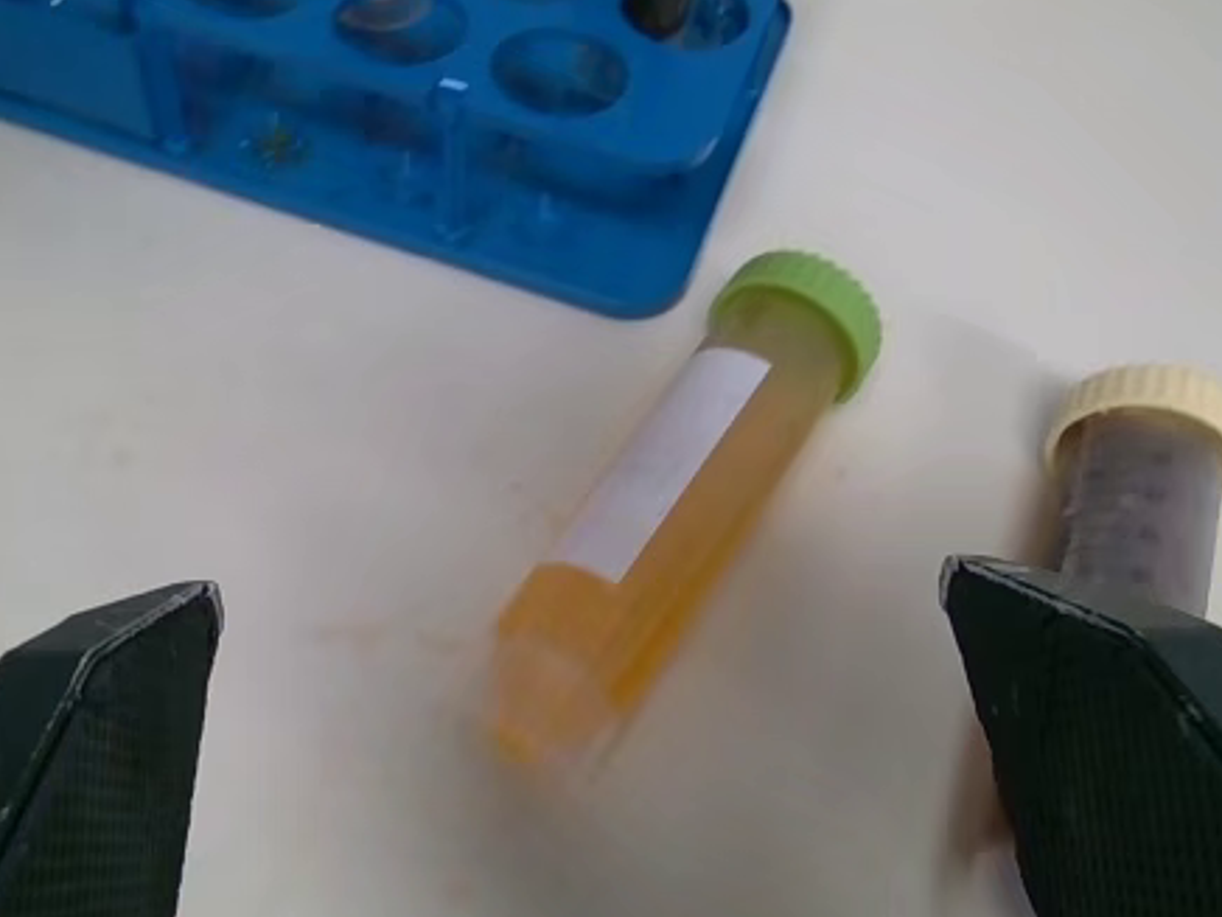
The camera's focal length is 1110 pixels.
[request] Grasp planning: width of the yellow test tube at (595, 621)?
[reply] 1.0 in
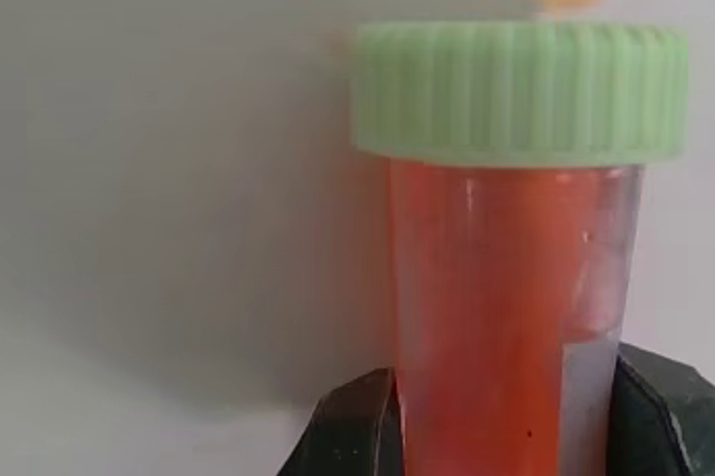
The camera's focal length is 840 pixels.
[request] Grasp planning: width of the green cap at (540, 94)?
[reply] 0.5 in
